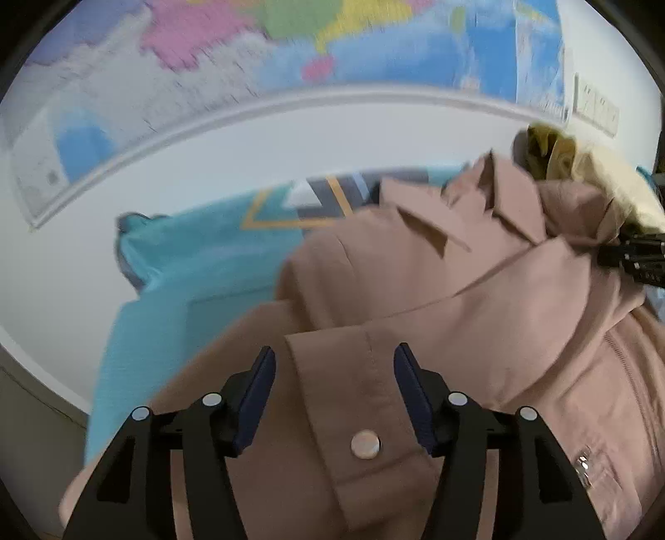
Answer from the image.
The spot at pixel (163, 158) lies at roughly 8.5 inches from the camera.
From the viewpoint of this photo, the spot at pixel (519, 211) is 8.5 inches away.
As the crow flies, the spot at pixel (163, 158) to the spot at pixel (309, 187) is 6.9 inches.
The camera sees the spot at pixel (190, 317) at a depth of 8.7 inches.
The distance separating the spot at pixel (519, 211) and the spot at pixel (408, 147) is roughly 5.8 inches.
